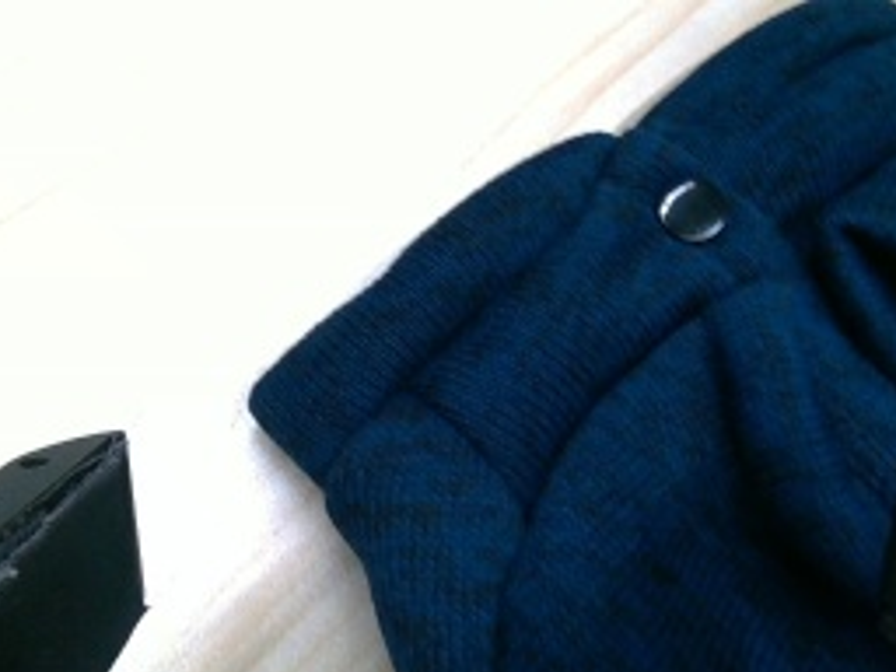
> How wide does the hand have to open to take the shiny snap button (centimeters)?
The real width of the shiny snap button is roughly 1.2 centimetres.
> Depth estimate for the garment, please. Answer in centimeters.
The range from the camera to the garment is 11.7 centimetres.
> how far away is the shiny snap button from the camera in this shot
Answer in centimeters.
The estimated depth of the shiny snap button from the camera is 13.8 centimetres.
> What distance separates the shiny snap button @ (694, 211) from the garment @ (677, 488) (centimeters)?
In the real scene, the shiny snap button and the garment are separated by 5.4 centimetres, point to point.
